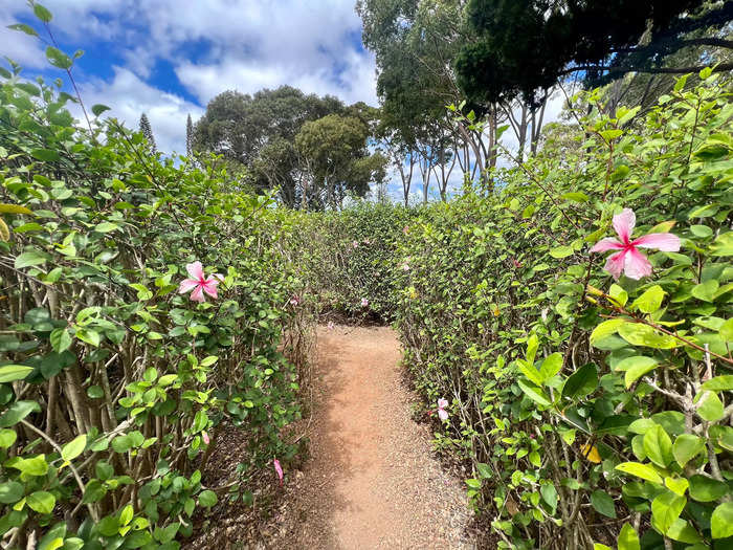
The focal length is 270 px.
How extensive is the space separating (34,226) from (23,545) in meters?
0.98

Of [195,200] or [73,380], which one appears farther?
[195,200]

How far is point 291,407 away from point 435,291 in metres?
1.59

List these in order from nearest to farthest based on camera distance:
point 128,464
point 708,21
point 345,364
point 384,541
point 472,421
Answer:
point 128,464 < point 384,541 < point 472,421 < point 345,364 < point 708,21

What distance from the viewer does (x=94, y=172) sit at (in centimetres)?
116

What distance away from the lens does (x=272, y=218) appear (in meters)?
2.48

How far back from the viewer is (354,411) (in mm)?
2854

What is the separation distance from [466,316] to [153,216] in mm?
2107

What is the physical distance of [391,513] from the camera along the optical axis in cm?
191

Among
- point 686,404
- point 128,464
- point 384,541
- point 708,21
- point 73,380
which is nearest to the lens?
point 686,404

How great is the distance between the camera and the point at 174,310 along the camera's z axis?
41.7 inches

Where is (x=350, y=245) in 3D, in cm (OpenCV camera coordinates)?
(-35, -63, 571)

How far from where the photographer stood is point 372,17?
33.0 feet

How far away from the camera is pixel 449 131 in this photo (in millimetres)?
13586

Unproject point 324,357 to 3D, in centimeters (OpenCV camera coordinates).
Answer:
(-61, 120, 386)

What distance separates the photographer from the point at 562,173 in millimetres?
1549

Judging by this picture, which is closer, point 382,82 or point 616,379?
point 616,379

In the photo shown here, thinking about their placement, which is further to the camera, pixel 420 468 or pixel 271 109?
pixel 271 109

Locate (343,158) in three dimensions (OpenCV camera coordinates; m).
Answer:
(-1.40, -7.22, 16.55)

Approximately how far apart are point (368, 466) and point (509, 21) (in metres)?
7.74

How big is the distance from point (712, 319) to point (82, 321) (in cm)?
149

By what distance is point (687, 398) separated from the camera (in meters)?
0.49

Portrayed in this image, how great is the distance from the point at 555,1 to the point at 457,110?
6.90 m
